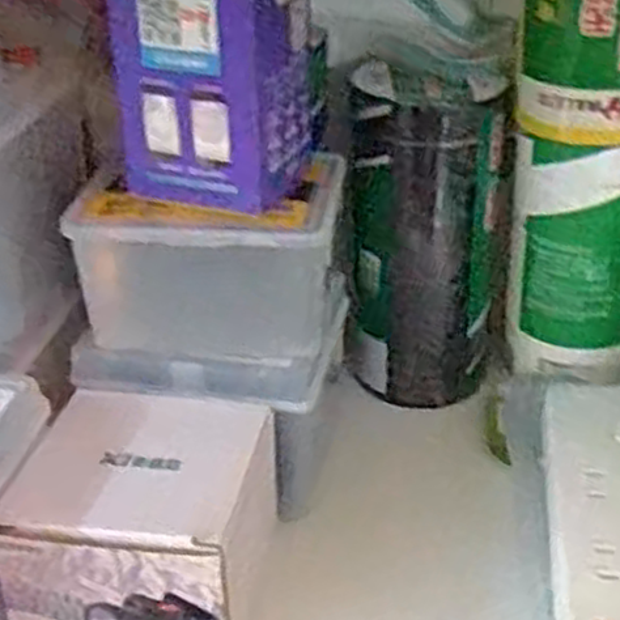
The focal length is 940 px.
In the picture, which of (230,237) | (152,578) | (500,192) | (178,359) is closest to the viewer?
(152,578)

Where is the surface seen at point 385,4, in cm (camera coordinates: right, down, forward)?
(3.7, -14.7, 45.0)

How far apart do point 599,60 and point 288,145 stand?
0.433 ft

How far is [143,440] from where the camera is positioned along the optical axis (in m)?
0.35

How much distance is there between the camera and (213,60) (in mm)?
331

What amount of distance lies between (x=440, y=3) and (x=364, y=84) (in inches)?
2.49

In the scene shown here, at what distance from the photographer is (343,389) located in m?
0.47

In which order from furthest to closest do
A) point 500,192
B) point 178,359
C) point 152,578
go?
point 500,192 > point 178,359 > point 152,578

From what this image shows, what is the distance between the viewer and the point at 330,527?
1.556ft

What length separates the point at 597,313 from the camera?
1.458ft

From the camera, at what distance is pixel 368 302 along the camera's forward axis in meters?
0.46

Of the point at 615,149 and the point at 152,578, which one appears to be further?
the point at 615,149

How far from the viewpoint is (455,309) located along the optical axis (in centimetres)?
45.4

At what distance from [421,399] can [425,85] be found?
0.522 feet

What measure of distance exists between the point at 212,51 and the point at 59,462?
6.11 inches

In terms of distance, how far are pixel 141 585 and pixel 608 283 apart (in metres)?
0.25

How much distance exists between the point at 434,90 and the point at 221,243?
0.421 feet

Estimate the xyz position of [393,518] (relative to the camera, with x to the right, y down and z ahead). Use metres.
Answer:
(0.043, 0.107, 0.476)

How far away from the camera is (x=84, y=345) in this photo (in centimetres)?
38.3

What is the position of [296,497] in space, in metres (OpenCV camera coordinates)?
(-0.006, 0.080, 0.398)

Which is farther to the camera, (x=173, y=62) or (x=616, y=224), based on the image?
(x=616, y=224)

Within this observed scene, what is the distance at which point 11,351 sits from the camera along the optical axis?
370 millimetres
